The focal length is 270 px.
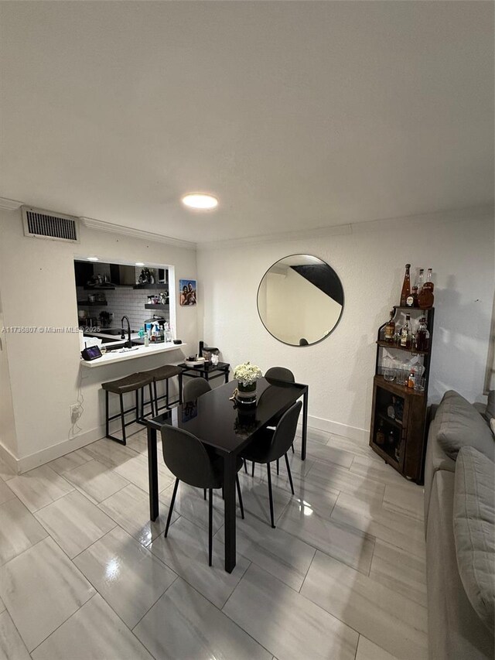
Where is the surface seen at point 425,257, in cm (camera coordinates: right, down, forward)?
(165, -67, 246)

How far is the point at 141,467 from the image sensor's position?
8.13ft

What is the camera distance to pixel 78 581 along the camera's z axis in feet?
4.88

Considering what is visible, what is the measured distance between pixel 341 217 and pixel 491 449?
2105mm

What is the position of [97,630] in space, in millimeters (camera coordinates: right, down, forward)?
(-715, 1434, 1272)

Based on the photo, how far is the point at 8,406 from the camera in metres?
2.37

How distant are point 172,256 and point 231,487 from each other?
3.01 meters

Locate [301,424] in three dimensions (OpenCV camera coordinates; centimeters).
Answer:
(68, 119, 335)

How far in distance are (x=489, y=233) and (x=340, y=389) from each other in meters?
1.94

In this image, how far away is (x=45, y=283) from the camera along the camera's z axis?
2.42m

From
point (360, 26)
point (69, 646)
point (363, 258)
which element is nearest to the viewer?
point (360, 26)

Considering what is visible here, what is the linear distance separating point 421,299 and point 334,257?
3.25ft

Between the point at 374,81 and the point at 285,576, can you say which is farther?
the point at 285,576

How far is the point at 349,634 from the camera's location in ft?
4.18

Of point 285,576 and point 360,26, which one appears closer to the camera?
point 360,26

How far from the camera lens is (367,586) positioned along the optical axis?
148cm

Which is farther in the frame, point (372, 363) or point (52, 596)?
point (372, 363)

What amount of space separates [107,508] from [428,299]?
10.0ft

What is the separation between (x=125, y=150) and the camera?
53.8 inches

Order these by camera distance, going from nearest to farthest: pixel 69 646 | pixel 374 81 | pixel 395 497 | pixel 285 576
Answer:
pixel 374 81 → pixel 69 646 → pixel 285 576 → pixel 395 497

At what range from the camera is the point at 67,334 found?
260cm

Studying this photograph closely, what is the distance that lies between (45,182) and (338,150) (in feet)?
6.15

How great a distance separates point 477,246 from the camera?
225cm
